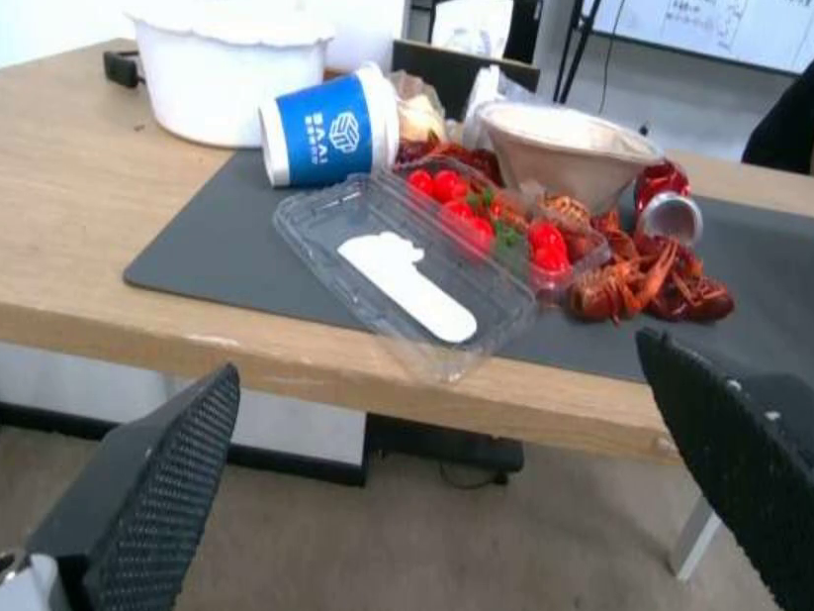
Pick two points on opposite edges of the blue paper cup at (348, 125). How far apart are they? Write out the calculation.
Actual size ≈ 12.3 cm
Edges: (264, 154), (396, 110)
Size in pixels = √((396 - 264)² + (154 - 110)²) = 139 px
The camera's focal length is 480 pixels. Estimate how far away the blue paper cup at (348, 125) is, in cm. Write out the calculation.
Distance = focal length × actual size / size in pixels = 480 × 12.3 / 139 = 42.5 cm
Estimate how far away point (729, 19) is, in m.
2.367
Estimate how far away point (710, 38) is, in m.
2.407
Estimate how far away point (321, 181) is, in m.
0.441
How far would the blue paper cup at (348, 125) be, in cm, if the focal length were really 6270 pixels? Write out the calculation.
Distance = focal length × actual size / size in pixels = 6270 × 12.3 / 139 = 554.8 cm
